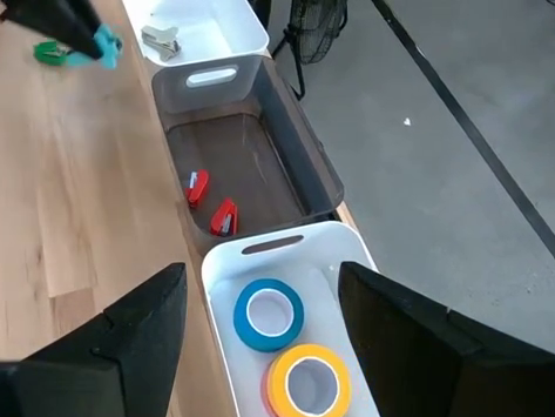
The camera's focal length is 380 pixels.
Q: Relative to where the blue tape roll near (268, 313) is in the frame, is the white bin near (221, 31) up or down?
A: Up
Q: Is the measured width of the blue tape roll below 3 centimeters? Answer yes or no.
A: No
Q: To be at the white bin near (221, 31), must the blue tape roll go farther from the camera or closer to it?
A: Farther
